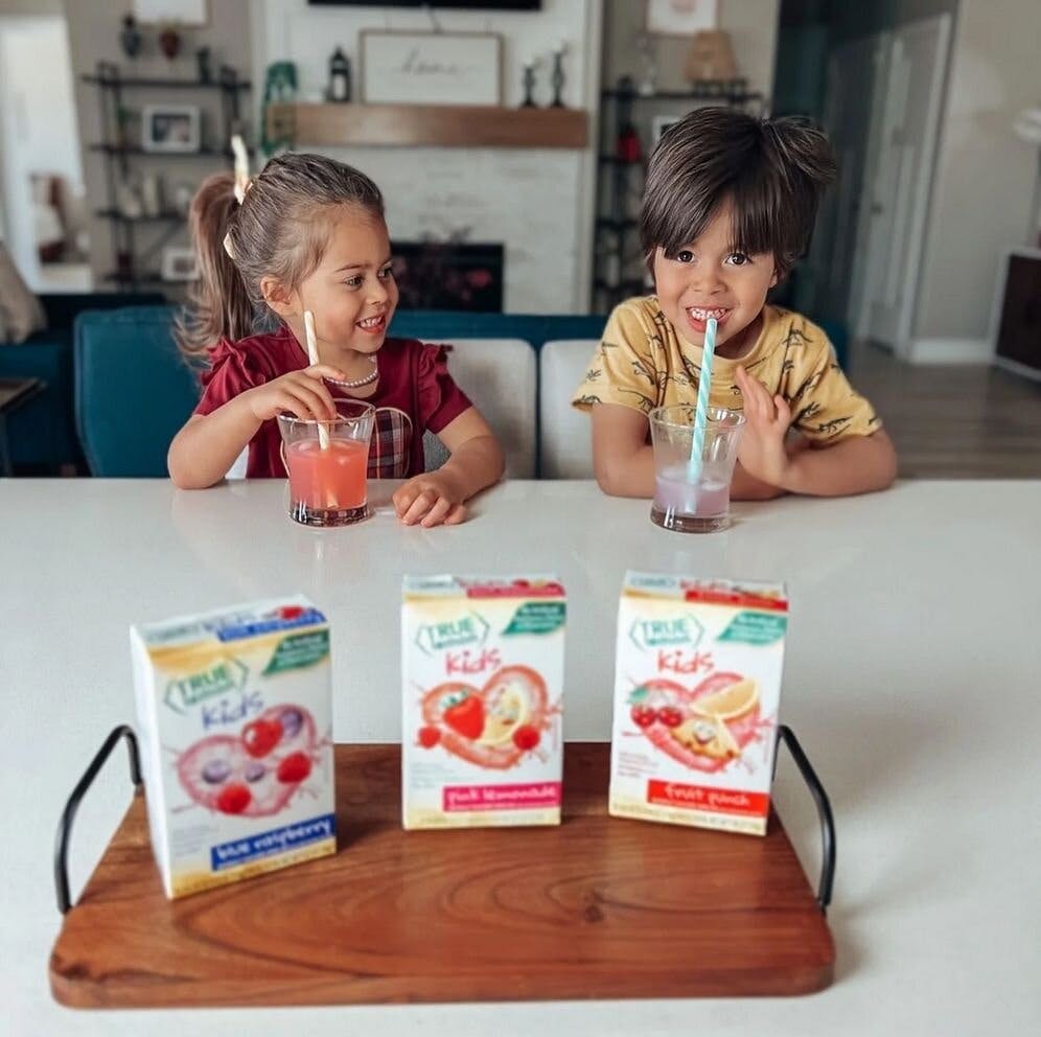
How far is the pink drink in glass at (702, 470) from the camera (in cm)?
109.0
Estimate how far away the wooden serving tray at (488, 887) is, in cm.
51.4
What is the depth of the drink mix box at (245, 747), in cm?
50.4
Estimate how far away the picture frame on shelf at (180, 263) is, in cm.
574.6
